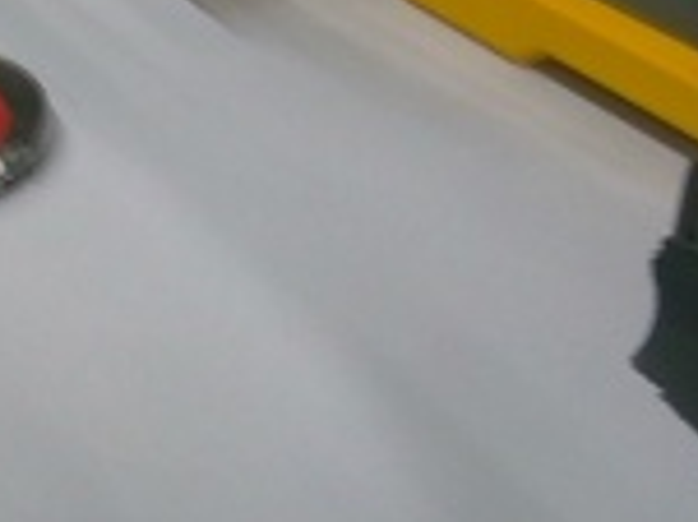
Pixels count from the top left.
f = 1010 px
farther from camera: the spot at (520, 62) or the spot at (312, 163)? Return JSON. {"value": "spot at (520, 62)"}
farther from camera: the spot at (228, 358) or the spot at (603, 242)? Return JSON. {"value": "spot at (603, 242)"}
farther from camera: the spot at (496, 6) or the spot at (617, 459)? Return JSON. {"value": "spot at (496, 6)"}
